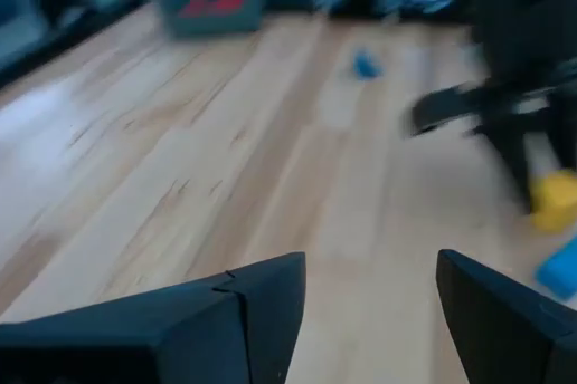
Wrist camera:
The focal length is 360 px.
Prompt: Given the gripper's current pointing direction, how far ahead of the fingertips is the small blue block seen at x=363, y=65? Measure in meters. Just the number.
Response: 0.370

Prompt: In the robot's wrist image, does the tool tip move up or down to aim at the small blue block seen at x=363, y=65?
Response: up

